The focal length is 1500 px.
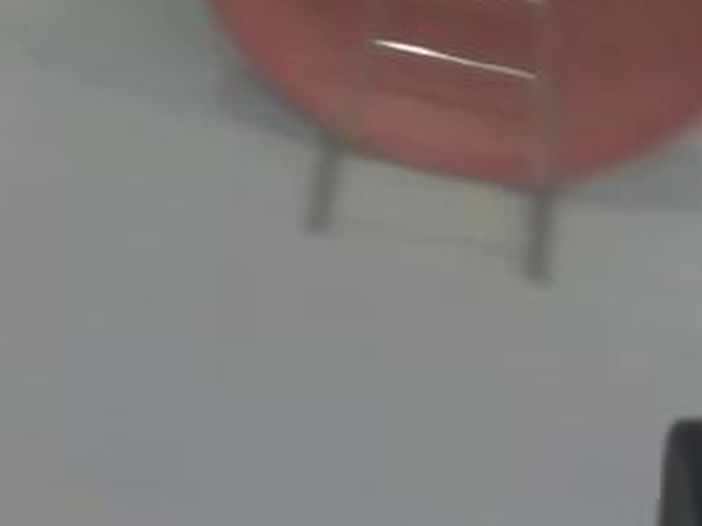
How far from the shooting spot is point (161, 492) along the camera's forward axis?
1.648 ft

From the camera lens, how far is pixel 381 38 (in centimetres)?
56.2

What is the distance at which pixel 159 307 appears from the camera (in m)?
0.543

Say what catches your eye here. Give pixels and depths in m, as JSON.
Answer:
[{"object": "rack", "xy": [458, 53], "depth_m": 0.562}]

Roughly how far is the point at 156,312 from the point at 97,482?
69 millimetres

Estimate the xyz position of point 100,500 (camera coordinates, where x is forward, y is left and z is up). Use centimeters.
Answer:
(49.9, 8.2, -7.7)

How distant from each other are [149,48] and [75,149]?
0.060m

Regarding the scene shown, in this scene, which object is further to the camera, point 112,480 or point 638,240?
point 638,240

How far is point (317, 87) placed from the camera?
0.572 metres

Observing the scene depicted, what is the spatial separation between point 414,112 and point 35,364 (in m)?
0.171

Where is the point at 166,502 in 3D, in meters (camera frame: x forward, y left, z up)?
(0.500, 0.060, -0.078)

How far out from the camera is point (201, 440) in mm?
514

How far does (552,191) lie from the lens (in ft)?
1.923

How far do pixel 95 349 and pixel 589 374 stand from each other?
175mm

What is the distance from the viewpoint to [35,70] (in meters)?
0.604

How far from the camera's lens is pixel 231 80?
23.94 inches

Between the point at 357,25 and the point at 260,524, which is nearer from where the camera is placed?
the point at 260,524
